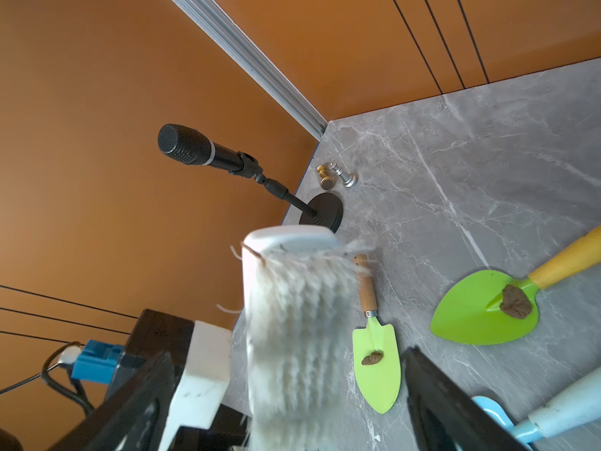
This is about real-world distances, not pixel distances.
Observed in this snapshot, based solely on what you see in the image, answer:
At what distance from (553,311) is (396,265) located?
169mm

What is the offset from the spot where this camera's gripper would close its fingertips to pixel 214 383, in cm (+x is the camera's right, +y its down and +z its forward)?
(-3.1, 1.1, 0.6)

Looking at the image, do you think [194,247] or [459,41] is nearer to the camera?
[459,41]

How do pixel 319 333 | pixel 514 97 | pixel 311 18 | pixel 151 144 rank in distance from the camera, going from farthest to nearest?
pixel 151 144 > pixel 311 18 > pixel 514 97 > pixel 319 333

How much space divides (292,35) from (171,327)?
56.8 cm

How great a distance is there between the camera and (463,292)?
0.31 metres

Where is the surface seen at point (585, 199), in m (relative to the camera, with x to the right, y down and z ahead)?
(0.296, -0.025, 0.279)

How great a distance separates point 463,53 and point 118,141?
2.068 feet

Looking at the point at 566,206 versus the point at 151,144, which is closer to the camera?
the point at 566,206

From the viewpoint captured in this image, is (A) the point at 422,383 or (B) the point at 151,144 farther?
(B) the point at 151,144

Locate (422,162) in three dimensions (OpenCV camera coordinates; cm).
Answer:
(20.5, -10.0, 43.7)

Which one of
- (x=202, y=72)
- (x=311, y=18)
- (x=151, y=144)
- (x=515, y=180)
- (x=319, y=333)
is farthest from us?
(x=202, y=72)

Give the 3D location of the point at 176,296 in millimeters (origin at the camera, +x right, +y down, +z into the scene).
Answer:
(-301, 159, 596)

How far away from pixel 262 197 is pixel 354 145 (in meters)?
0.27

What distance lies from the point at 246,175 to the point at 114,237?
30.9 cm

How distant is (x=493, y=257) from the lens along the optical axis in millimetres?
313

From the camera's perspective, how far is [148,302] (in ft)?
1.85

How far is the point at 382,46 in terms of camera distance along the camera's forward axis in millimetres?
450

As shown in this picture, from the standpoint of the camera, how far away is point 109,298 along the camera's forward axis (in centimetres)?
51.7

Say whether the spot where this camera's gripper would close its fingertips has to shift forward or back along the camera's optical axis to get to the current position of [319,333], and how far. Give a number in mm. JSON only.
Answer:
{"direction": "back", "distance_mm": 17}

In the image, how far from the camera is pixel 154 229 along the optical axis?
0.55 metres

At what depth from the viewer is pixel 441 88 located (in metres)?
0.47

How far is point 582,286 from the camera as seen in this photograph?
256mm

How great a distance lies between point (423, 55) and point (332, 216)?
0.991ft

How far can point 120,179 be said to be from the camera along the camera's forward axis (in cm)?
49.5

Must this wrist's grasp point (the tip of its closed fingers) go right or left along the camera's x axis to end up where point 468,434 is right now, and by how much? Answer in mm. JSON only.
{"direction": "right", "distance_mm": 45}

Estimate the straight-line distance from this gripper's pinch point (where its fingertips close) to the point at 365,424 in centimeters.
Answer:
31.9
